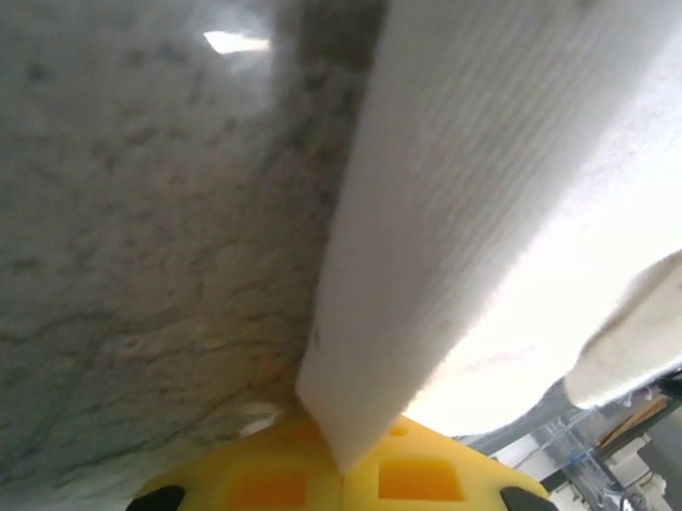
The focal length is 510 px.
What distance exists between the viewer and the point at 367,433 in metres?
0.07

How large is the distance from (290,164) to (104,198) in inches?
0.61

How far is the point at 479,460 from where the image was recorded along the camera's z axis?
0.231 feet

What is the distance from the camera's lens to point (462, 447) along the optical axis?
2.92 inches

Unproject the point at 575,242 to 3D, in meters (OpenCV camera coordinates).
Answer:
(0.042, -0.002, 0.091)

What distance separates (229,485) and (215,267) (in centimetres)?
3.3

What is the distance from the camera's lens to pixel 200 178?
1.58 inches

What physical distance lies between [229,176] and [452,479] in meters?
0.05

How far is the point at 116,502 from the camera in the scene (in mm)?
79

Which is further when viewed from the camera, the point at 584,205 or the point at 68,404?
the point at 584,205

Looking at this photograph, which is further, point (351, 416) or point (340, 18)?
point (351, 416)

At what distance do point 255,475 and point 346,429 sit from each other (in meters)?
0.01

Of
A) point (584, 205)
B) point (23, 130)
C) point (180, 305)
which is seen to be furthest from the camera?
point (584, 205)

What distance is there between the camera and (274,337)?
6.7cm

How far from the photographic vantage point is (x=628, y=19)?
4.4 cm

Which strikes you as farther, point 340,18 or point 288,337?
point 288,337

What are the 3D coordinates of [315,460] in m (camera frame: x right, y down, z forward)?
(-0.004, 0.028, 0.070)

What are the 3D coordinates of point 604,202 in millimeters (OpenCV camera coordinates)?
(43, -9, 83)

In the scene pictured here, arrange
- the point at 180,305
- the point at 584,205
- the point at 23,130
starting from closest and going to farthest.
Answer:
the point at 23,130 < the point at 180,305 < the point at 584,205

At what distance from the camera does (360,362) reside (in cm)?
6.2

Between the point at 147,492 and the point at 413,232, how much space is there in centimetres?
4.6

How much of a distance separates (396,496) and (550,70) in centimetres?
6.1

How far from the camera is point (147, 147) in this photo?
36 mm
